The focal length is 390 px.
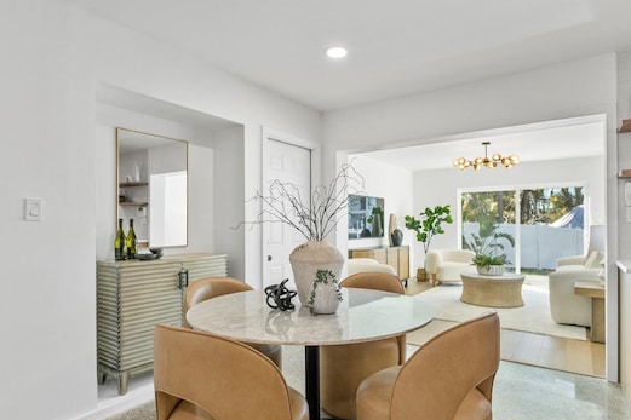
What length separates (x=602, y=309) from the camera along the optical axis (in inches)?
144

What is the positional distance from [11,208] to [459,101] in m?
3.35

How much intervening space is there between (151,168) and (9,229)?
1.25 metres

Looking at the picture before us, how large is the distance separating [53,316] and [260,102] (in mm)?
2313

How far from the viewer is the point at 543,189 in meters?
7.57

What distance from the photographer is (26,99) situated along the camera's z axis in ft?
7.02

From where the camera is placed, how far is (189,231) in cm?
348

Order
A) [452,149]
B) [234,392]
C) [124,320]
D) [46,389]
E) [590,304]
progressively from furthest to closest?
[452,149], [590,304], [124,320], [46,389], [234,392]

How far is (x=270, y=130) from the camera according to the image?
368 cm

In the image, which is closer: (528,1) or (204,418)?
(204,418)

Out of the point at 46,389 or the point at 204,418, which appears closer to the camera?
the point at 204,418

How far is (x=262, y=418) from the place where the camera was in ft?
3.79

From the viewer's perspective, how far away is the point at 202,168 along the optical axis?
11.7ft

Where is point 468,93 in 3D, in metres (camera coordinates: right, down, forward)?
(1.36, -1.03, 3.49)

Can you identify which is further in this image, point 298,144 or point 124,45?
point 298,144

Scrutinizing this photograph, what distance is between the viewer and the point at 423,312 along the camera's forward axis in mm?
1723

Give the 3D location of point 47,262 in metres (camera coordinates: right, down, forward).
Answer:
(-1.45, 0.29, 2.18)

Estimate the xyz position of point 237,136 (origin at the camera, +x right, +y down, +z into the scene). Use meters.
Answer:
(-0.68, -0.65, 3.50)

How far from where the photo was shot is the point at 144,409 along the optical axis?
98.4 inches

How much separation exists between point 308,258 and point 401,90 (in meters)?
2.42

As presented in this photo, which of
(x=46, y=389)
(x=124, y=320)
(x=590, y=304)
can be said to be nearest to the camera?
(x=46, y=389)

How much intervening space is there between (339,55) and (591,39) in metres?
1.74

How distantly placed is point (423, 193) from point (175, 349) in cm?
833
